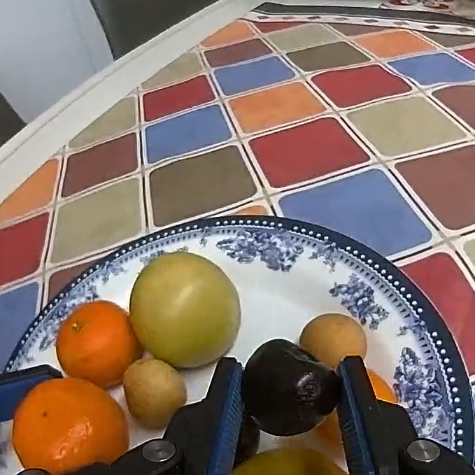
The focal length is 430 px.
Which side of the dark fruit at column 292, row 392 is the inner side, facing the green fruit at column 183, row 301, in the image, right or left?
left

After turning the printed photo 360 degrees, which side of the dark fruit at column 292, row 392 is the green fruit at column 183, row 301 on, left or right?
left

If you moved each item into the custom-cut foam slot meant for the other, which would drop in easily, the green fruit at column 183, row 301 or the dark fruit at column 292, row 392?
the dark fruit

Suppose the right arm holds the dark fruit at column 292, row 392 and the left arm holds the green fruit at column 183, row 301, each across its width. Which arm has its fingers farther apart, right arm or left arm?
left arm

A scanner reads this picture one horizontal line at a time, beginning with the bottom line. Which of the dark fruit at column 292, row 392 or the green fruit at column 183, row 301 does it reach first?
the dark fruit

